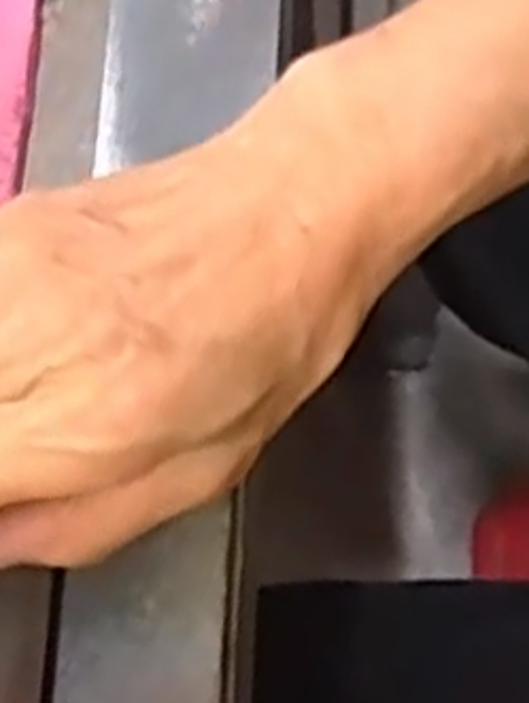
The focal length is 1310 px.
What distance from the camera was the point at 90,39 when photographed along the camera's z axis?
37.2 cm

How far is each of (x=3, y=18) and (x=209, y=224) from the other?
0.417ft

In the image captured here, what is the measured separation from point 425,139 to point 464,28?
0.032 metres

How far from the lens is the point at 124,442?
25.9 cm

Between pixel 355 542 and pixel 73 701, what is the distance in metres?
0.804

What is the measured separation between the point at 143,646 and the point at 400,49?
0.156 metres

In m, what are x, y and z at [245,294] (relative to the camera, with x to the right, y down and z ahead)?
(-0.004, -0.012, 0.272)

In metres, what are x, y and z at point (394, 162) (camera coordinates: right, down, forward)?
(0.028, -0.042, 0.285)

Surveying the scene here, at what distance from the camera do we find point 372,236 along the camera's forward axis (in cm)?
28.4

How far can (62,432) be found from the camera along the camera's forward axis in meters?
0.258

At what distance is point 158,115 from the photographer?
35.8 cm

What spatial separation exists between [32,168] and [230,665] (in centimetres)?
14.3

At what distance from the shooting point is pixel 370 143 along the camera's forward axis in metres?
0.286

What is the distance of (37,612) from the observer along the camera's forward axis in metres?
0.319

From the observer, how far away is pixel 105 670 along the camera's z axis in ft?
1.070

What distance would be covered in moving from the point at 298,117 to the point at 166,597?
4.83 inches

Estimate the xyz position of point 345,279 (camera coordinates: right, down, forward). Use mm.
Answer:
(17, -16, 282)

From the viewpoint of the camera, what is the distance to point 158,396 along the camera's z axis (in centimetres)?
26.3
